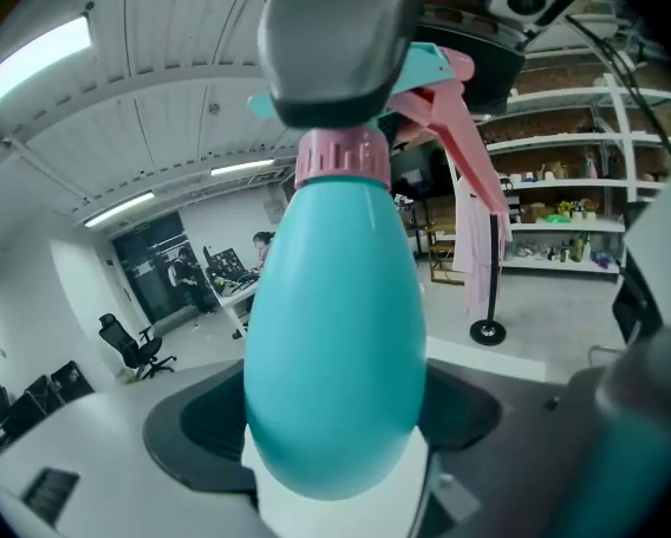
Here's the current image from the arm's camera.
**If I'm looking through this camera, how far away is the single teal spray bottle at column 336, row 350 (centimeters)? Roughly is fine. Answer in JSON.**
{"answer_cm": 6}

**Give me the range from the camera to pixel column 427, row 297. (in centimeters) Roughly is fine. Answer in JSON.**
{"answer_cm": 215}

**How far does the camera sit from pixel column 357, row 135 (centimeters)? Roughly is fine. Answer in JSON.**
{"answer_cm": 7}

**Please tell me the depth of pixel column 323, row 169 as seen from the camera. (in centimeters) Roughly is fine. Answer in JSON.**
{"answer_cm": 7}

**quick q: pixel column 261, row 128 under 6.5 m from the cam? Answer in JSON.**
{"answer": true}

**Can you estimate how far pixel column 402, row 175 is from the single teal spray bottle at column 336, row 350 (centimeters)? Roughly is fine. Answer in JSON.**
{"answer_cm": 323}

